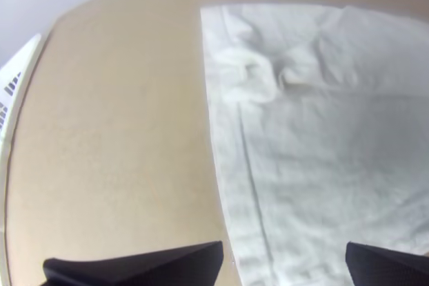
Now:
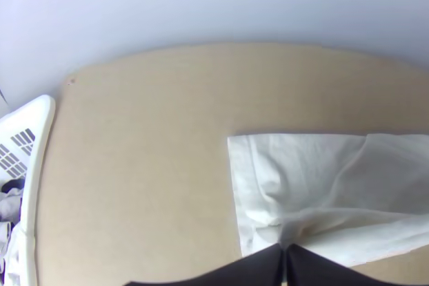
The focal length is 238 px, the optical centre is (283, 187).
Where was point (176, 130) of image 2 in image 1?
[152, 14]
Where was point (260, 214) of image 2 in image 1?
[227, 51]
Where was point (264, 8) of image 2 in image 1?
out of view
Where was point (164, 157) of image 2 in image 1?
[137, 33]
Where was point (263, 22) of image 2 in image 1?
out of view
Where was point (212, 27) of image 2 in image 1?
out of view
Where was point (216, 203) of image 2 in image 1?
[182, 55]
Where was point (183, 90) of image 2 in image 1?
out of view
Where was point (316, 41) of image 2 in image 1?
out of view
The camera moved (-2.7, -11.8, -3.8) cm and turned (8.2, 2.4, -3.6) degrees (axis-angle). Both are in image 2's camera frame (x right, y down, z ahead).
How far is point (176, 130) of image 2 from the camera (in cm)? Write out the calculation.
Same point in image 1: (152, 14)
Lens distortion: too large to triangulate
Estimated depth ≈ 25.5 cm
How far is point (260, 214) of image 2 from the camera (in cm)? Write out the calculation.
Same point in image 1: (227, 51)
Lens distortion: too large to triangulate
Estimated depth ≈ 23.5 cm
